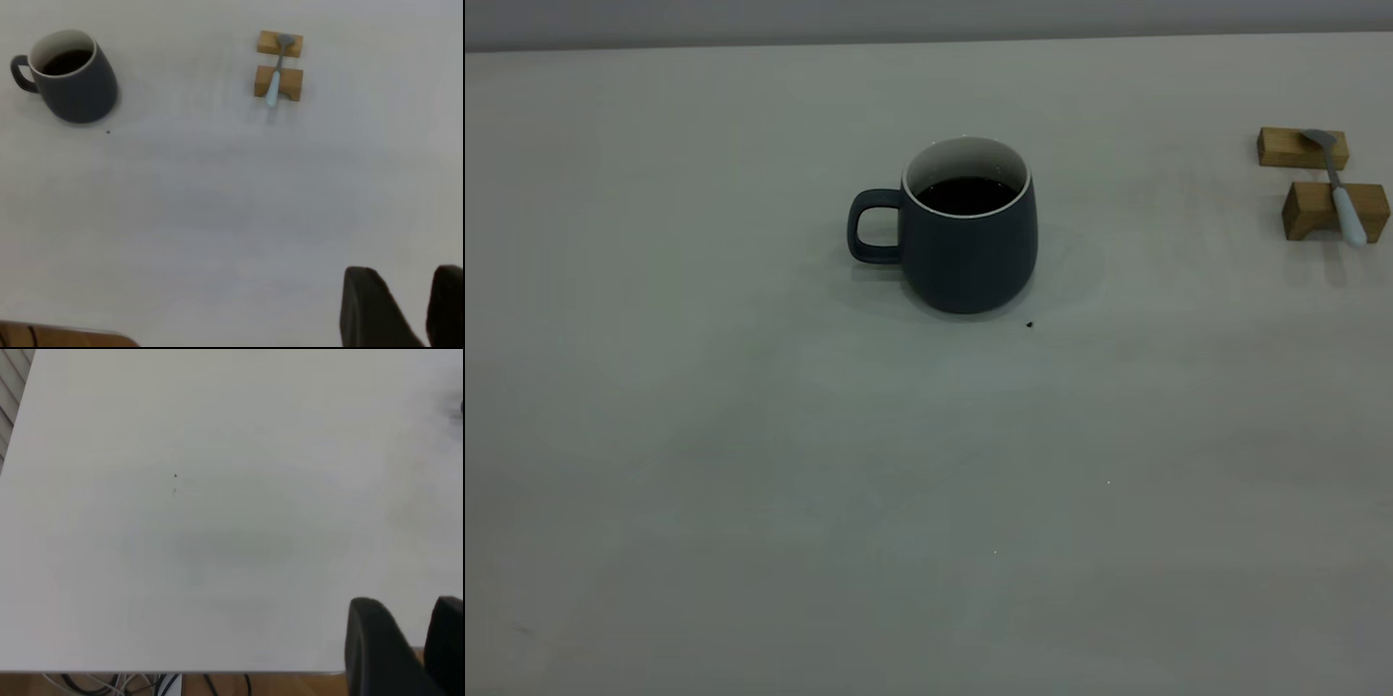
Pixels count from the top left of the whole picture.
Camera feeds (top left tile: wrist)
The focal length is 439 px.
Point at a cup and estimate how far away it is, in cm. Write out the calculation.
Pixel: (77, 84)
Edge pixels: (42, 98), (104, 56)
Size in the image = √((104 - 42)² + (98 - 56)²) = 75 px
Physical size ≈ 9.0 cm
Depth = focal length · physical size / size in the image = 439 · 9.0 / 75 = 52.7 cm
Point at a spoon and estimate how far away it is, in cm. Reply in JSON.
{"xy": [274, 86], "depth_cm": 56.0}
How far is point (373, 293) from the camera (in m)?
0.11
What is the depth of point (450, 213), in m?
0.50
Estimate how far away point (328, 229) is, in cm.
49.5
